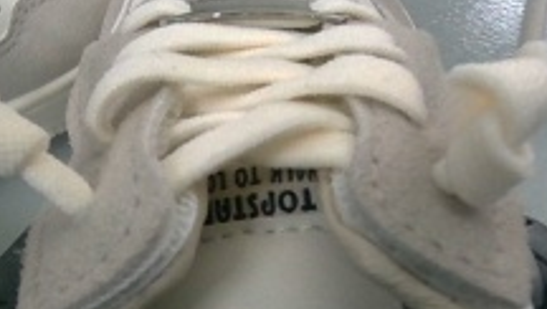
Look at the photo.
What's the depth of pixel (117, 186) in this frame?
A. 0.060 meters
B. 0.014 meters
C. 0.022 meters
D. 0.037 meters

A.

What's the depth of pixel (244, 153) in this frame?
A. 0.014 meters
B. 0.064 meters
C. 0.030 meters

B.

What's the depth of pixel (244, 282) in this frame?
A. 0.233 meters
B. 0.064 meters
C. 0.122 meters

B.

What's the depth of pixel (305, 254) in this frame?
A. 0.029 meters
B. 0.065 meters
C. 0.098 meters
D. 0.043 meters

B.

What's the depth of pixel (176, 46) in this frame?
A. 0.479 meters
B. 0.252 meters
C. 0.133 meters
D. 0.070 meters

D.

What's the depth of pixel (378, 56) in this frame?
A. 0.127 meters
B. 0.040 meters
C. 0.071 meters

C.

